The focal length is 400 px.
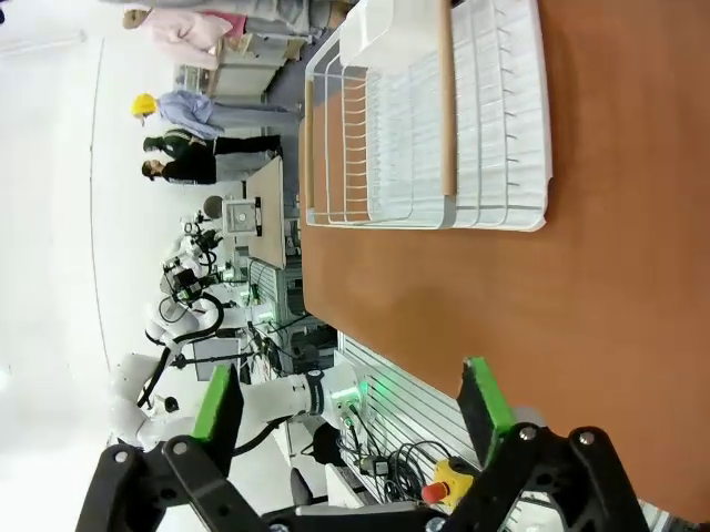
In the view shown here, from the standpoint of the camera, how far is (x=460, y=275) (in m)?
0.582

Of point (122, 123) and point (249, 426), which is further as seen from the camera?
point (122, 123)

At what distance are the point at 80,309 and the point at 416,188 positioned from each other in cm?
410.7

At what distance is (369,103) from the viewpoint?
0.796m

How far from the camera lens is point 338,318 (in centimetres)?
103.7

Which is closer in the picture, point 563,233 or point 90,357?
point 563,233

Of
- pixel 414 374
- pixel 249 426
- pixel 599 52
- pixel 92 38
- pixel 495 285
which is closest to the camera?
pixel 599 52

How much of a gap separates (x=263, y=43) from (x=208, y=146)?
1.266 metres

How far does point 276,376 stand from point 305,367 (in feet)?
0.554

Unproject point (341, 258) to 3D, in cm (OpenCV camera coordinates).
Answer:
(-3.8, -4.0, 102.0)

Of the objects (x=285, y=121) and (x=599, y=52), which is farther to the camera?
(x=285, y=121)

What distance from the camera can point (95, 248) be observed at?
139.01 inches

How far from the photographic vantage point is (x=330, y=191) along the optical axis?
3.394ft

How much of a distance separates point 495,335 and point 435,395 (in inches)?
12.70

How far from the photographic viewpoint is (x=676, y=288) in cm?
27.3

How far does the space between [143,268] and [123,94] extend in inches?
75.76

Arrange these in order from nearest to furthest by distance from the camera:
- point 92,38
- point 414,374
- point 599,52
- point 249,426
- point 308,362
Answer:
1. point 599,52
2. point 414,374
3. point 249,426
4. point 308,362
5. point 92,38

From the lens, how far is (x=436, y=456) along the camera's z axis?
79.0 cm

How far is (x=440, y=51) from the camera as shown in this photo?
1.104ft

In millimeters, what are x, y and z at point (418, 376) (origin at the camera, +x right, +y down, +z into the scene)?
(111, 181, 695)

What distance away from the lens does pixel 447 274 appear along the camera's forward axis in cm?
61.3

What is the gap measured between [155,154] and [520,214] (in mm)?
4174

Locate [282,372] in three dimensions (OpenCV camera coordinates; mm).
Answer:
(-401, 536, 2119)
